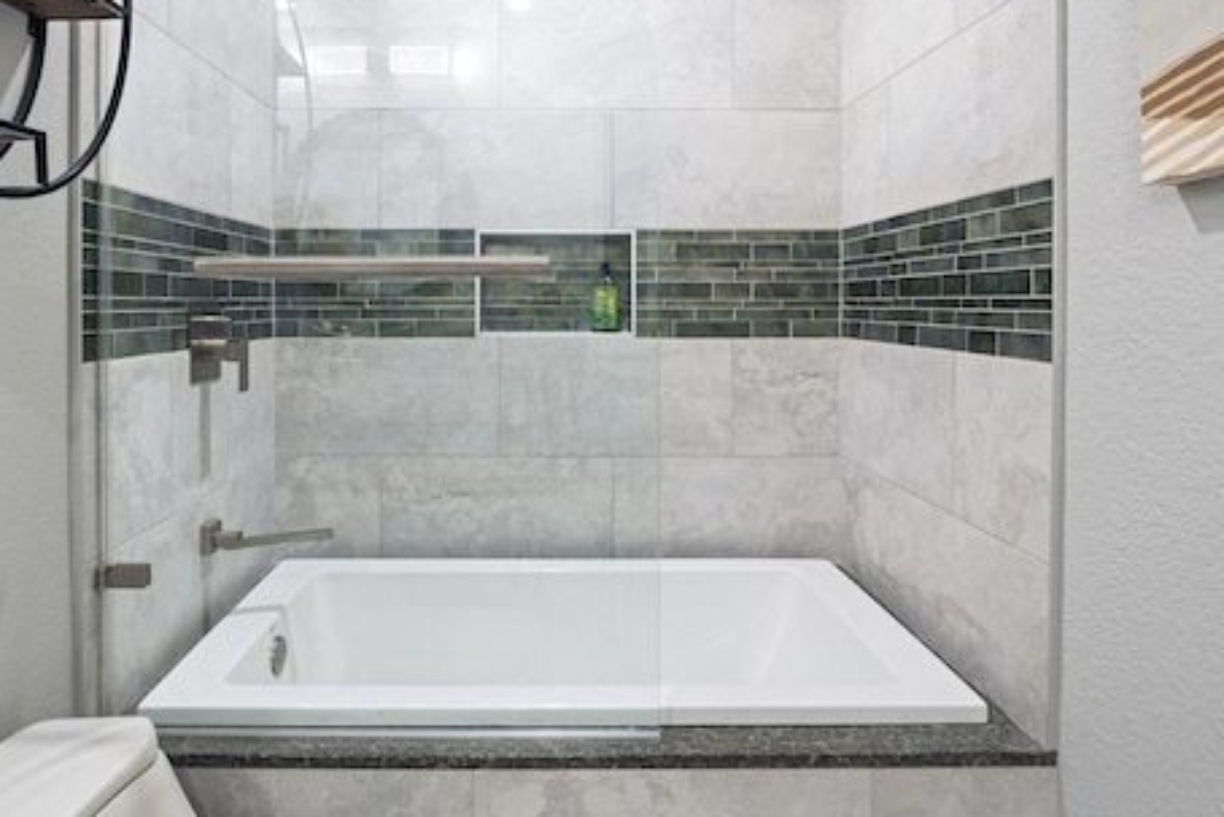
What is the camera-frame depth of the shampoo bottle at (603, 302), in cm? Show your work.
Edges: (604, 262), (604, 333)
True span across the view ≈ 13.3 cm
Span in the image = 333 - 262 = 71 px
Focal length ≈ 900 px
Distance = focal length × true span / span in the image = 900 × 13.3 / 71 = 168.6 cm
